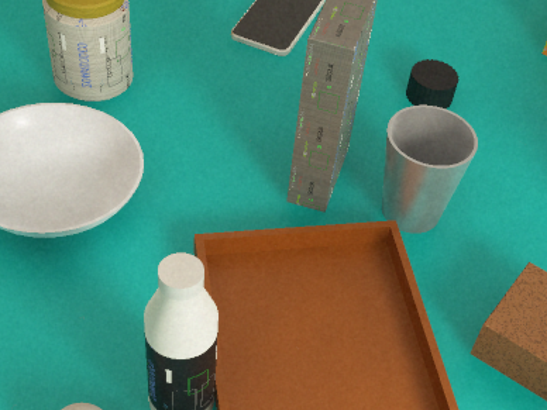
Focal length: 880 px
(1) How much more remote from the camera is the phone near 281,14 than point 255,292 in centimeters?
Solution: 27.5 cm
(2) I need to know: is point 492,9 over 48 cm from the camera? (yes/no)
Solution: yes
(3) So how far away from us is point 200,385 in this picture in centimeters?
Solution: 63.6 cm
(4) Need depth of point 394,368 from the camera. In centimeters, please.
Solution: 72.1 cm
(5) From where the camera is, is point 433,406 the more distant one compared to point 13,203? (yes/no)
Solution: no
